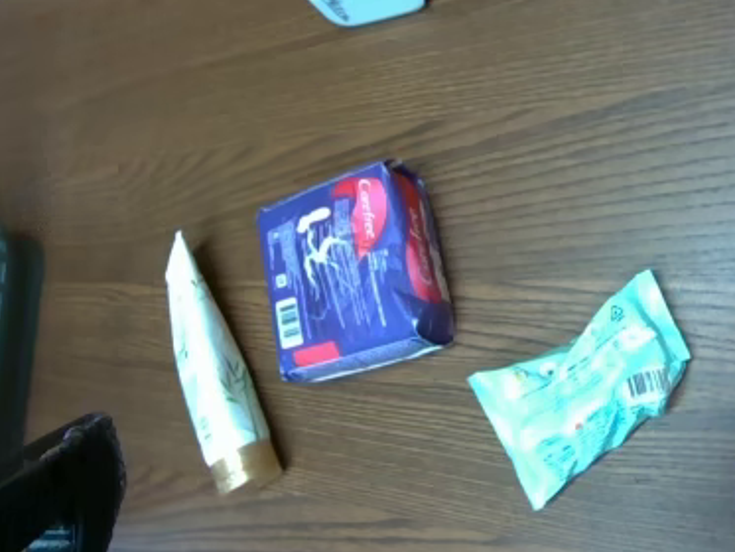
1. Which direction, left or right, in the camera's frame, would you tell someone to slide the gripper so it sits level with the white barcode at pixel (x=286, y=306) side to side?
Left
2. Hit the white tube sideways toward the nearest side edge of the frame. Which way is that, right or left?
Left
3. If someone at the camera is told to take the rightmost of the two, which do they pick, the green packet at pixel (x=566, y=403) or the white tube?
The green packet
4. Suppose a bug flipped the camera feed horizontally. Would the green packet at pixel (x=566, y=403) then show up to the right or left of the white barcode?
Left
